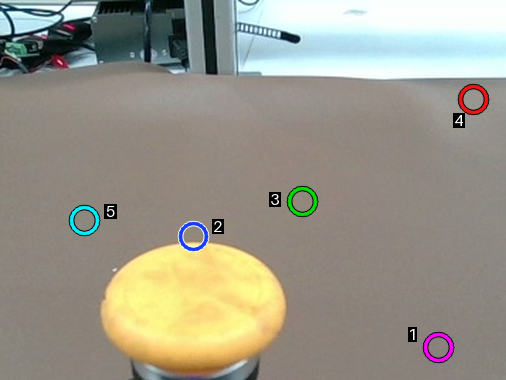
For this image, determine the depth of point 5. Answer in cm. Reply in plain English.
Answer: About 31.3 cm.
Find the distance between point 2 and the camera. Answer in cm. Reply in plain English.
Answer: Roughly 29.7 cm.
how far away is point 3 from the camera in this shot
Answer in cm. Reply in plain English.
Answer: Depth: 32.6 cm.
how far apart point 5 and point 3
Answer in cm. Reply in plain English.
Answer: My estimate is 12.7 cm.
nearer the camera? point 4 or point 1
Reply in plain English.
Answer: Point 1 is nearer.
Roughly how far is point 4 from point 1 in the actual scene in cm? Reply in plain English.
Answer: approx 29.9 cm
